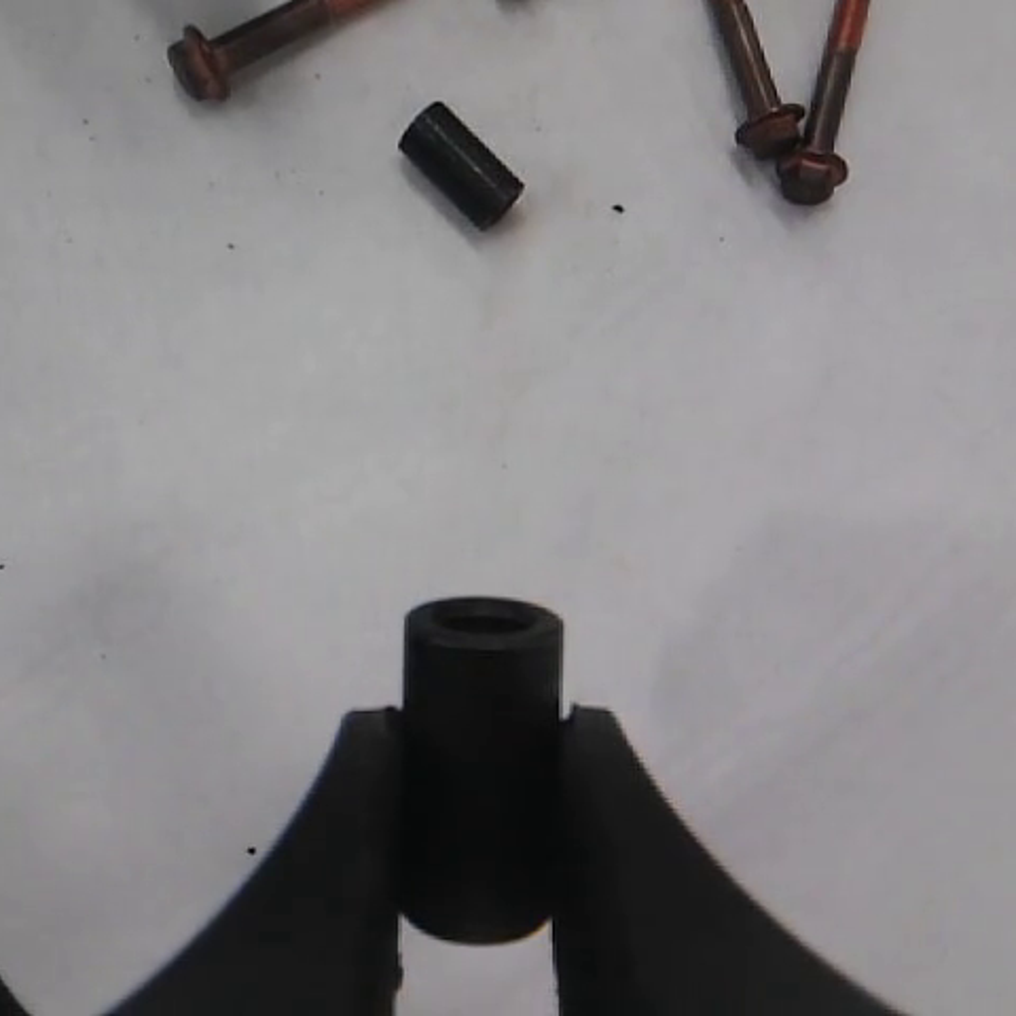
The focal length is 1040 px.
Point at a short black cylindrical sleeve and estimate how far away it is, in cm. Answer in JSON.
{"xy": [483, 661], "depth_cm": 10.4}
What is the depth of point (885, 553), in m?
0.320
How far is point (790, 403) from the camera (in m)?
0.320
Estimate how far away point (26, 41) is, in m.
0.299
